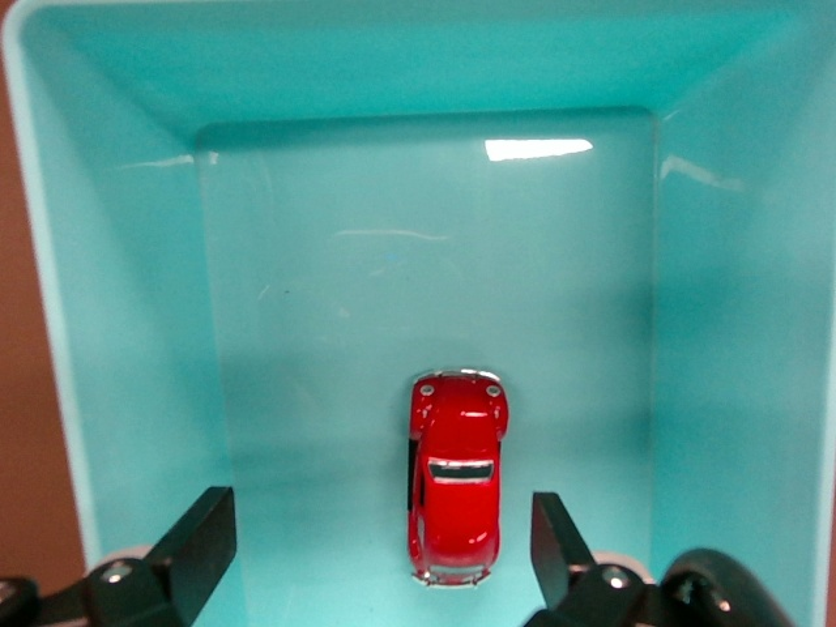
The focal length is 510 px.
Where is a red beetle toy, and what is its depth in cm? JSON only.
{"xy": [456, 490], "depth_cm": 22.4}
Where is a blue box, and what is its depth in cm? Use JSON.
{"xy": [132, 328], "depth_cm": 18.0}
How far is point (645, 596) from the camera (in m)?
0.098
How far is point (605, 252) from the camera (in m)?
0.250
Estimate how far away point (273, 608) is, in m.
0.269
